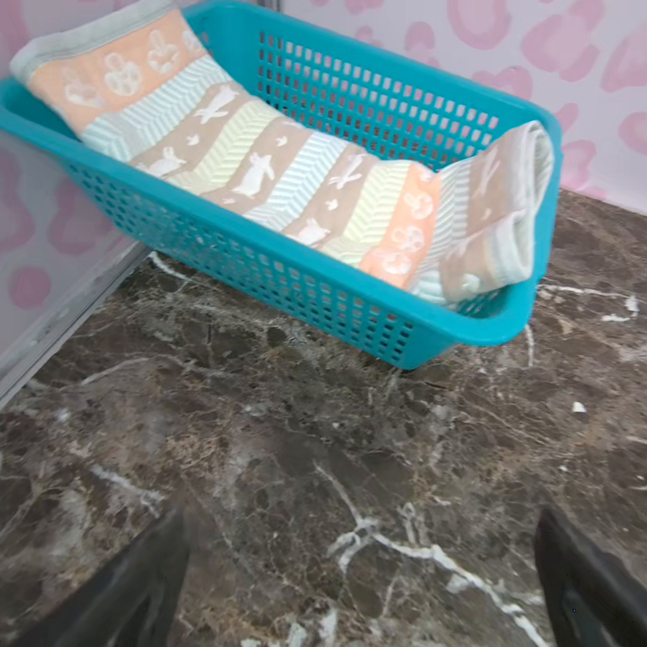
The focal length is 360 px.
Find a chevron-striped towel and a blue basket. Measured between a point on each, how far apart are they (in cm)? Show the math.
Chevron-striped towel: at (437, 232), depth ≈ 27.7 cm
Blue basket: at (379, 100), depth ≈ 35.7 cm
Difference in the image plane ≈ 14.6 cm
Depth difference = 35.7 − 27.7 = 8.0 cm
Distance = √(difference in the image plane² + depth difference²) = √(14.6² + 8.0²) = 16.6 cm
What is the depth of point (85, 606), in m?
0.064
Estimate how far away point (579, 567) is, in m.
0.075
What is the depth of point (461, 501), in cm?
23.0
